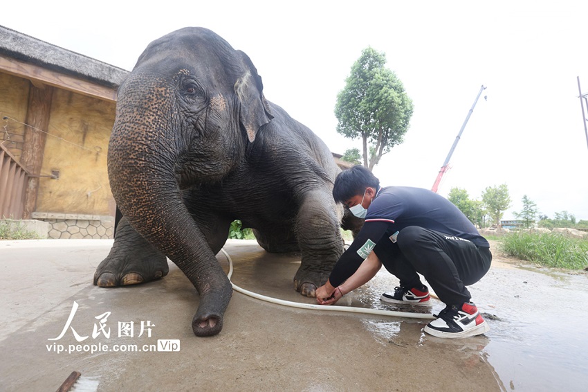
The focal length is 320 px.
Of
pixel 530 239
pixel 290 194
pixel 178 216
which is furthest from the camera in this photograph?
pixel 530 239

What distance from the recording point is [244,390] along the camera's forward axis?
109 cm

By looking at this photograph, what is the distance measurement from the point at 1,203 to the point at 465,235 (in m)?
8.42

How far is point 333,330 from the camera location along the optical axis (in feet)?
5.46

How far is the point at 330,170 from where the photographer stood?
3.99 metres

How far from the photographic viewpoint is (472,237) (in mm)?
1970

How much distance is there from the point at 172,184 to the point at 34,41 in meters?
7.60

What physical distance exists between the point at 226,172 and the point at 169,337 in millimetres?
1253

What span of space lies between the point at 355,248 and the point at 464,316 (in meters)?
0.65

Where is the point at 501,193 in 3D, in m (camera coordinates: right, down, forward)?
(25.52, -0.30, 39.34)

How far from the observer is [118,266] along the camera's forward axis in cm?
237

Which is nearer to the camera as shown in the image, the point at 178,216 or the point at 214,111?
the point at 178,216

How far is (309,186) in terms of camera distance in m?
2.75

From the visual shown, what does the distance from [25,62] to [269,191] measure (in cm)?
710

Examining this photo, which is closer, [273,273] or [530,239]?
[273,273]

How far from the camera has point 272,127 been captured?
114 inches

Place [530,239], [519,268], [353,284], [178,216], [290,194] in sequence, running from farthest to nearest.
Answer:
[530,239]
[519,268]
[290,194]
[353,284]
[178,216]

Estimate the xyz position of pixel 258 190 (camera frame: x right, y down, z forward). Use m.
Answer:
(-0.32, -0.05, 2.90)

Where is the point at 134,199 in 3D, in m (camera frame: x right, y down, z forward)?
(-0.83, 0.02, 1.67)

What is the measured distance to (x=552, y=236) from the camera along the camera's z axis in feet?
25.1

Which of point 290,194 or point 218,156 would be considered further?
point 290,194

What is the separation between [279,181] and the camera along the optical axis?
2859 mm

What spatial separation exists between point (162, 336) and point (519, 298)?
9.24 feet
